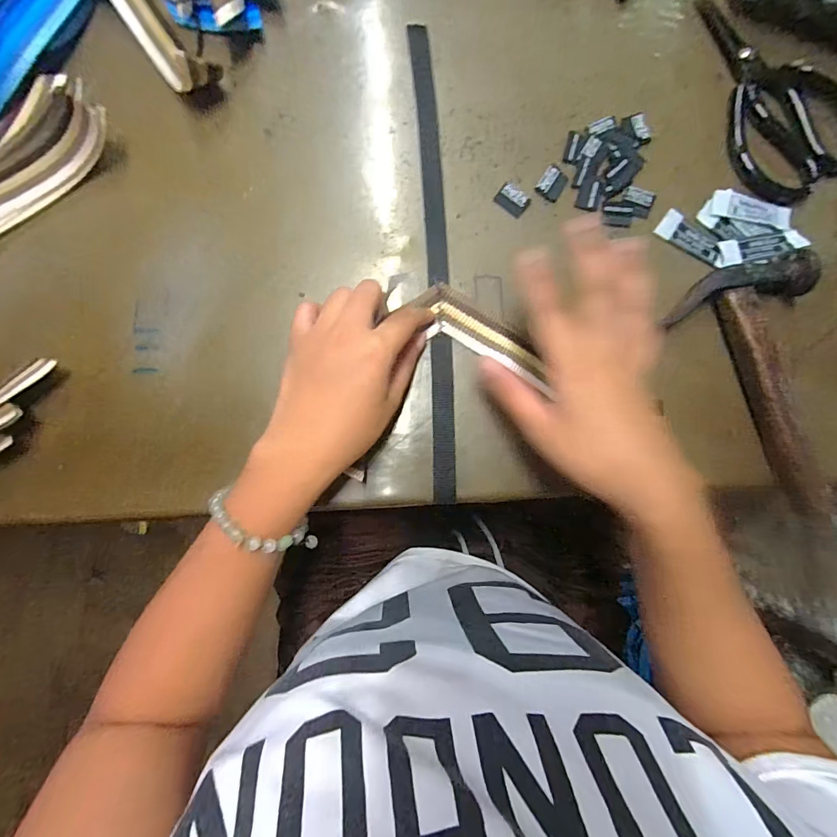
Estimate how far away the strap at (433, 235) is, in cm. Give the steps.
Endpoints: (421, 23), (448, 503)
Actual size ≈ 36.1 cm
Size in pixels = √((448 - 421)² + (503 - 23)²) = 481 px
Focal length ≈ 420 px
Distance from the camera = focal length × actual size / size in pixels = 420 × 36.1 / 481 = 31.5 cm
